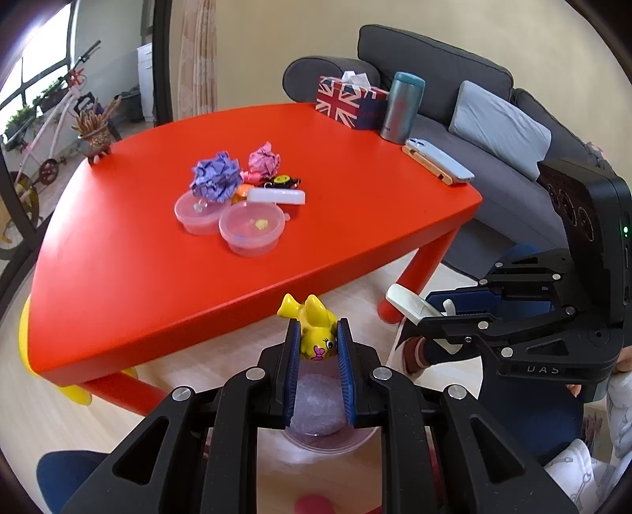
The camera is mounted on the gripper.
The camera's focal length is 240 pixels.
Q1. what depth is the yellow toy fish at pixel x=313, y=330 at
A1. 11.6 centimetres

Q2. Where along the depth axis is the spot at x=243, y=309, counting from the camera?
A2. 19.5 centimetres

Q3. Okay, the spot at x=439, y=184 versus the spot at x=246, y=122: which one's closer to the camera?
A3. the spot at x=439, y=184

Q4. Which is closer: the spot at x=221, y=302, the spot at x=478, y=205?
A4. the spot at x=221, y=302

Q5. Find the depth of the spot at x=348, y=359.
A5. 8.8 centimetres

Q6. How far away does the spot at x=322, y=92 sit from the point where this was shot?
A6. 48.2 centimetres

Q7. Estimate the distance that separates the spot at x=322, y=92 and the yellow toy fish at pixel x=313, y=330.
A7. 58.9 centimetres

